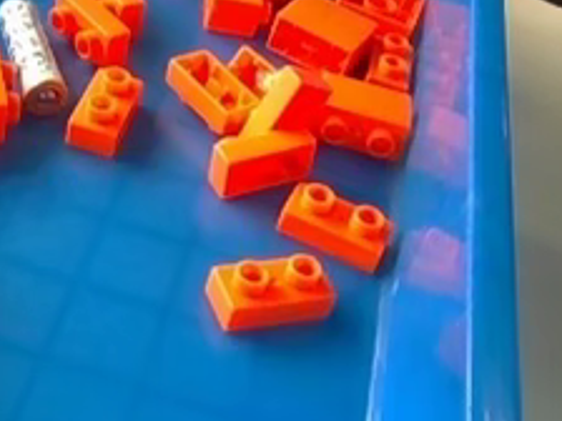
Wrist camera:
Does nudging the silvery-grey battery at column 43, row 93 toward the right edge of the picture mean closing in on the orange toy brick at column 274, row 294 sideways?

Yes.

Suppose the orange toy brick at column 274, row 294 and the silvery-grey battery at column 43, row 93 swapped positions. From the camera's view, which side of the orange toy brick at column 274, row 294 would the silvery-grey battery at column 43, row 93 sit on, right or left?

Right.

